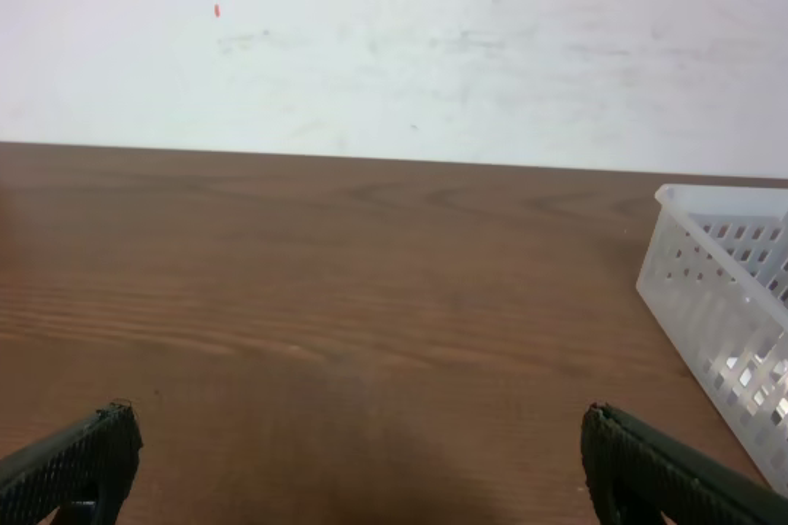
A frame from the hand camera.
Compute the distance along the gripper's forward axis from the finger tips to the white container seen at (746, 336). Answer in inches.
about 6 inches
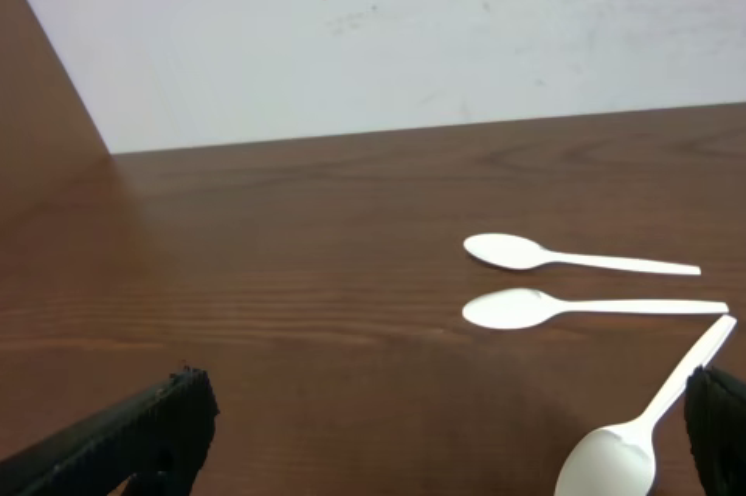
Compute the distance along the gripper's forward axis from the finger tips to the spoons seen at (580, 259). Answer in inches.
about 10 inches
